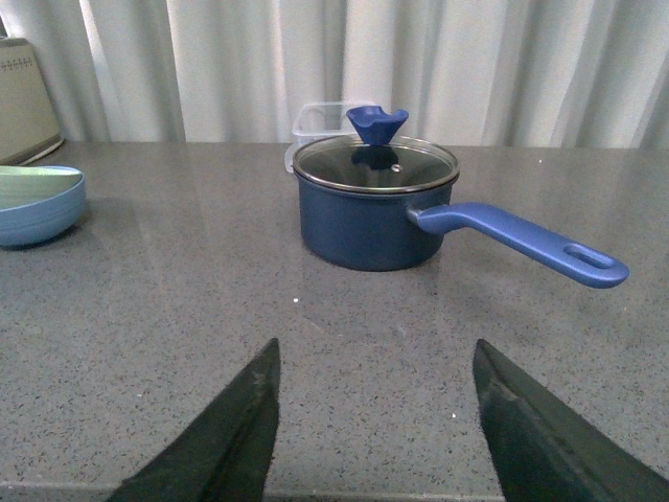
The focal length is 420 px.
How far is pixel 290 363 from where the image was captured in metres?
0.31

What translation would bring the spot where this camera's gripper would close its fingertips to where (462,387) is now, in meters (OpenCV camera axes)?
(0.081, 0.069, 0.189)

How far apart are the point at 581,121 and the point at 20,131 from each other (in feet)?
3.30

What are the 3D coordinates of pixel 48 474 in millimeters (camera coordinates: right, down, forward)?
(-164, 125, 237)

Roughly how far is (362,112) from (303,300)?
0.20 meters

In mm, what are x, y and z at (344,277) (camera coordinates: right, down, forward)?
(9, 21, 406)

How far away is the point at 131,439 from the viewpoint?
0.836ft

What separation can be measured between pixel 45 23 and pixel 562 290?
0.90 metres

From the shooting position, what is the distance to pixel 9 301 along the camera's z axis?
372 millimetres

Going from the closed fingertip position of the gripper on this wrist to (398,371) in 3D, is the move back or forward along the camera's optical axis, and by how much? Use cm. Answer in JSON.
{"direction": "forward", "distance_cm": 20.2}

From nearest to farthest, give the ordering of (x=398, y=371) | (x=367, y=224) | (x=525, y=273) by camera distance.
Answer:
(x=398, y=371), (x=367, y=224), (x=525, y=273)

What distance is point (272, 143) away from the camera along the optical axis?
0.79 meters

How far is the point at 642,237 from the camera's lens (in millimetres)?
479

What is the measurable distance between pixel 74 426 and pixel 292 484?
0.15 meters

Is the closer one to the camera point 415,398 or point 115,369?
point 415,398

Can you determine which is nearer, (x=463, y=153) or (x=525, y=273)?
(x=525, y=273)

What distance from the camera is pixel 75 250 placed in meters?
0.45

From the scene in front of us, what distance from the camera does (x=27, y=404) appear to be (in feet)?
0.91

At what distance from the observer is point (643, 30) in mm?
689

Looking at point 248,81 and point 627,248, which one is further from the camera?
point 248,81

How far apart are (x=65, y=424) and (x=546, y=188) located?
0.63 metres

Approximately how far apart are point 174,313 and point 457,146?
60.9cm

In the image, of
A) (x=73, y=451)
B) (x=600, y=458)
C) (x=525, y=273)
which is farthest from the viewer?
(x=525, y=273)

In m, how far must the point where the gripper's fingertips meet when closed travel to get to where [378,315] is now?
0.26

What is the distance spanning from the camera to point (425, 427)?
26.3 cm

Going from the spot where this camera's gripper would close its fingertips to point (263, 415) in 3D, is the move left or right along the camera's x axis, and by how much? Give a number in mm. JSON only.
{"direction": "left", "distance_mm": 22}

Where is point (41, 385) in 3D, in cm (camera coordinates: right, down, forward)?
(-20.7, 9.1, 29.0)
